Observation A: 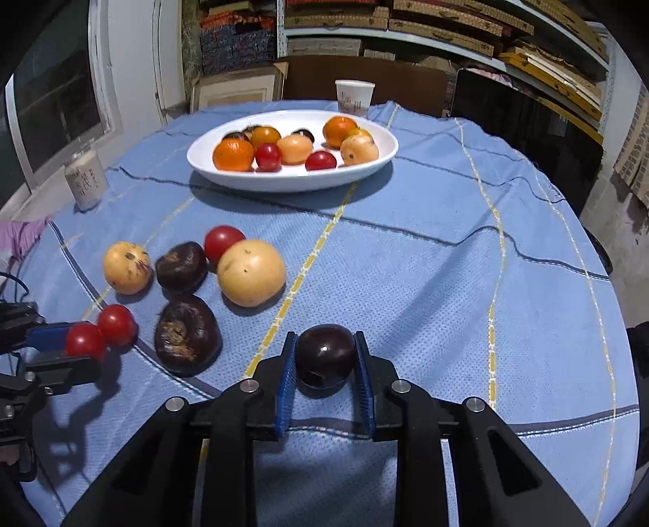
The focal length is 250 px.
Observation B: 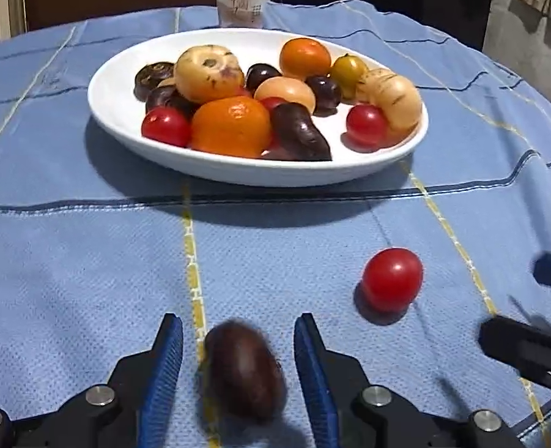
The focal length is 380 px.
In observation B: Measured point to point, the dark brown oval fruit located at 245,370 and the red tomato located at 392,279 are 3.2 inches apart.
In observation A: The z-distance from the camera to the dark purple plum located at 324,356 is 4.0 inches.
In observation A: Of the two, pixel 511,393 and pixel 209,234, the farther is pixel 209,234.
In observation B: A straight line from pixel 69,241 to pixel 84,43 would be 14.2 inches long.
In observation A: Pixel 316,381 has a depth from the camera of 4.1 inches.
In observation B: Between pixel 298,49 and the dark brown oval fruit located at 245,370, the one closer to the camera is the dark brown oval fruit located at 245,370.
